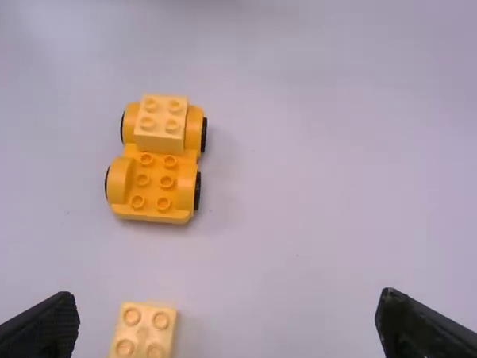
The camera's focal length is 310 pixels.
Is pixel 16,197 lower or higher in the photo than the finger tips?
higher
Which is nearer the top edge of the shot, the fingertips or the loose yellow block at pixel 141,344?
the fingertips
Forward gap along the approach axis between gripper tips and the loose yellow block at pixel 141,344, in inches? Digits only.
1.7
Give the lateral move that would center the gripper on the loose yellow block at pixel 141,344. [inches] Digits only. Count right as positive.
-1.8
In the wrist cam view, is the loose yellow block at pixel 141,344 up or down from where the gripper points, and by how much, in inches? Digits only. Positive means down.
2.8
